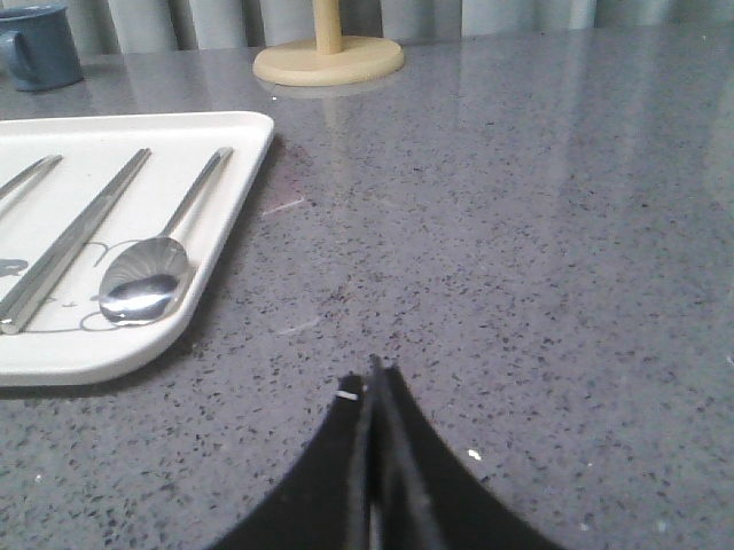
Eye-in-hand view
Please report how much more distance separates the camera from the spoon at (143,281) than from the surface at (272,403). Answer in centimeters. Format: JSON
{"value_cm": 5.0}
camera to the tray at (235,150) distance pls
Answer in centimeters. Format: JSON
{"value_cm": 38.2}
What's the distance to the surface at (549,209) from the camera position (centimeters)? Format: JSON
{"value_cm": 29.4}
So how far away from us is the surface at (619,372) in this picture (centimeters)? Format: JSON
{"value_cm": 19.5}
How much deeper does the surface at (284,212) sit in the image than the surface at (126,446) (centimeters)? Format: JSON
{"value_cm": 12.7}
Please tell me the depth of the surface at (283,232) as seen from the camera. Answer in centimeters. Format: JSON
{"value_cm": 29.0}
Please tell me the depth of the surface at (563,466) as seen from the camera. Answer in centimeters. Format: JSON
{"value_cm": 16.5}
